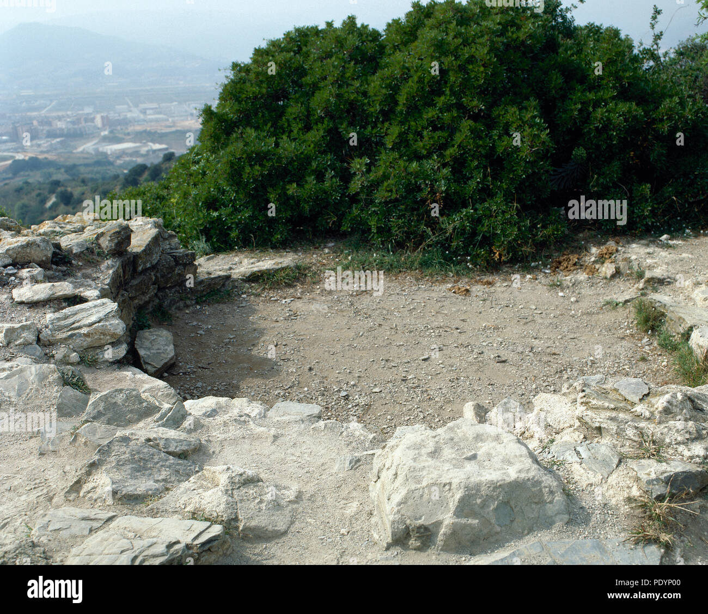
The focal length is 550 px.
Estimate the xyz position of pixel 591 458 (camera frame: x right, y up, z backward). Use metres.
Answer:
(1.44, -0.92, -3.34)

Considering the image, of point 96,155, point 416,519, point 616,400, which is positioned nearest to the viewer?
point 416,519

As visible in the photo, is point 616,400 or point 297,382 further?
point 297,382

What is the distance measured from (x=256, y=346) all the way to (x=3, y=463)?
127 inches

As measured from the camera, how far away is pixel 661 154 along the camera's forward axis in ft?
27.0

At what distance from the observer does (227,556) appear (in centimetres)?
266

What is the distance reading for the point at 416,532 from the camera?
2.75 meters

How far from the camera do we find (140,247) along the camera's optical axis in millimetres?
6836

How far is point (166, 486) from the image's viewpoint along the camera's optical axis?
3.18m

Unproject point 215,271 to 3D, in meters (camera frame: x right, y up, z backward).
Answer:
(-2.00, 0.51, -7.98)

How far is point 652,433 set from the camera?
3.50 m

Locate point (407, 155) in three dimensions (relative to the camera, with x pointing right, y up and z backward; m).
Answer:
(0.81, 2.30, -8.38)

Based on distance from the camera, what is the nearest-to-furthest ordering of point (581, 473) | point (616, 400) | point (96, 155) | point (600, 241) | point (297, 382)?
1. point (581, 473)
2. point (616, 400)
3. point (297, 382)
4. point (600, 241)
5. point (96, 155)

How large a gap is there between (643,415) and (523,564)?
1789 millimetres

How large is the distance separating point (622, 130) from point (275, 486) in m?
7.40

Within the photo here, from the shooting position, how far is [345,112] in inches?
351

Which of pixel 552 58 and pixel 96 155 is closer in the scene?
pixel 552 58

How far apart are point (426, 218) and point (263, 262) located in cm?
252

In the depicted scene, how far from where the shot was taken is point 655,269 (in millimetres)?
7227

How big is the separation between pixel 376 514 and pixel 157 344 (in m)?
3.82

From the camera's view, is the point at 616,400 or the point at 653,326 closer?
the point at 616,400

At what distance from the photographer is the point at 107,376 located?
4945 mm
